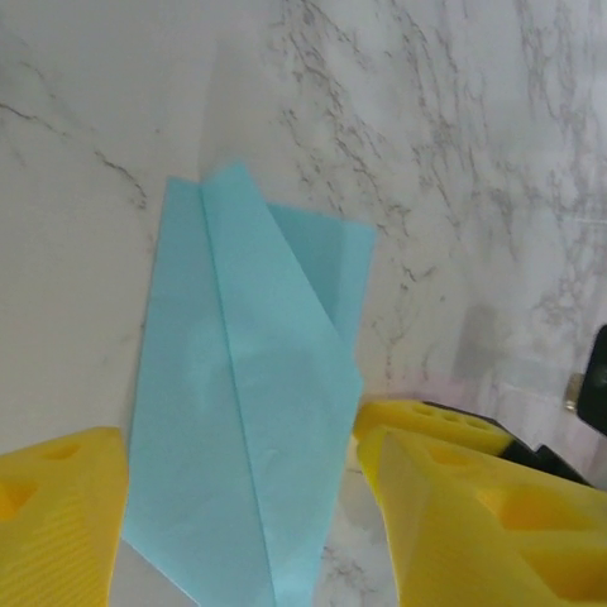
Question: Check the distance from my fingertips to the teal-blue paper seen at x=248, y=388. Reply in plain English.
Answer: roughly 0.070 metres

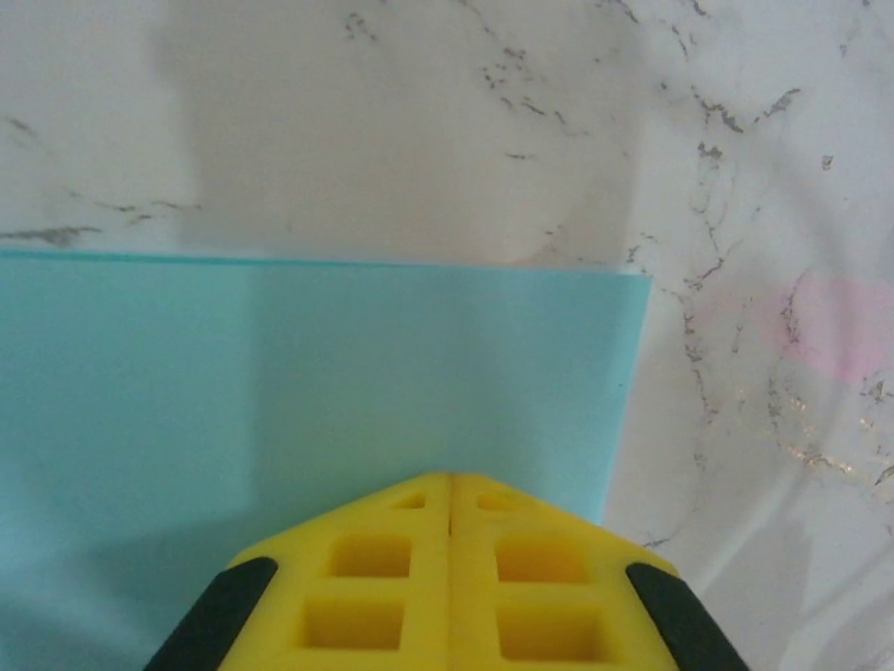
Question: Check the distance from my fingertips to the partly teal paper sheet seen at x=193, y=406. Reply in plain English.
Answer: roughly 0.047 metres

